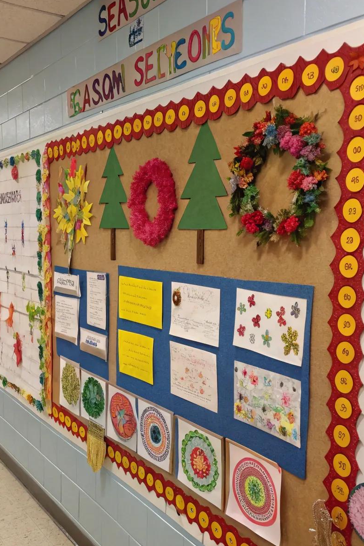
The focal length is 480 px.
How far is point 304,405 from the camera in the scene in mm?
1263

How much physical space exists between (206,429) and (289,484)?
35 centimetres

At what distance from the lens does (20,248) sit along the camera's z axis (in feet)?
9.34

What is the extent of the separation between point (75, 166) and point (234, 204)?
1.09 meters

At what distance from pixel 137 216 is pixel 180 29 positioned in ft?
2.12

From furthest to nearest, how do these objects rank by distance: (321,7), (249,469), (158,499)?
(158,499), (249,469), (321,7)

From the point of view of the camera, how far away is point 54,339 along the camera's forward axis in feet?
8.33

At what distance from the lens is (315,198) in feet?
3.94

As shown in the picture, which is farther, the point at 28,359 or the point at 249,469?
the point at 28,359

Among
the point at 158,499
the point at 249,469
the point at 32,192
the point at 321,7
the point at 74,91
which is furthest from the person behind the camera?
the point at 32,192

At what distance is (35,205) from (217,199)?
1463 millimetres

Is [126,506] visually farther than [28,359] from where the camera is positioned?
No

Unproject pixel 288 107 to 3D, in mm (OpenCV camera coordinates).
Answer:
(277, -429, 1285)

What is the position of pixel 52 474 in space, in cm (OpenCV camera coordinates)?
(-73, 114, 265)

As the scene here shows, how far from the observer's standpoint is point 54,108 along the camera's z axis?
2453mm

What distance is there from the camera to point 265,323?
4.48 ft

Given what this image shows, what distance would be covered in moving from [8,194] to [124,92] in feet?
4.54

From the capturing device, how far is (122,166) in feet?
6.34

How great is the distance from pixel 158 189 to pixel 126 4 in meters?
0.78

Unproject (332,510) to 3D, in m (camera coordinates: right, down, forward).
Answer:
(0.38, 0.59, 1.20)

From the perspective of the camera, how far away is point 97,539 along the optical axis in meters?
2.25

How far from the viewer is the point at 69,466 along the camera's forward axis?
8.06 ft

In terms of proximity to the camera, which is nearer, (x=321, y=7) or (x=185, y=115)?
(x=321, y=7)
